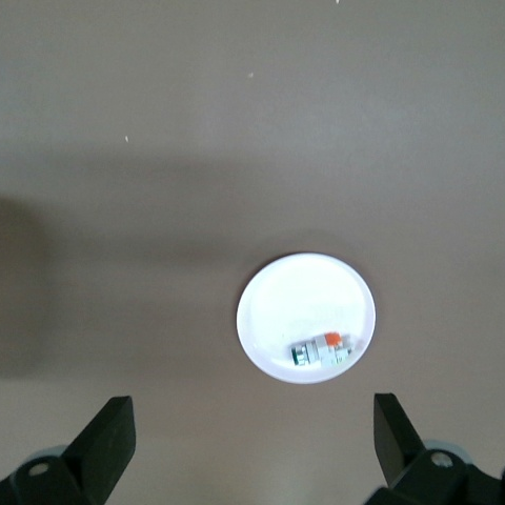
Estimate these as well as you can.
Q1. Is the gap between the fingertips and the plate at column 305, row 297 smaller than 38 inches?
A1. Yep

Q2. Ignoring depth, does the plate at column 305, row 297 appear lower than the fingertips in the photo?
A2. Nope

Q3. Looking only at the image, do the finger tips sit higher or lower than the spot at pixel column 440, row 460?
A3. Higher

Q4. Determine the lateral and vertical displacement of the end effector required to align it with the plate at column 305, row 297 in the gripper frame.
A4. Right 1.9 inches, down 1.7 inches

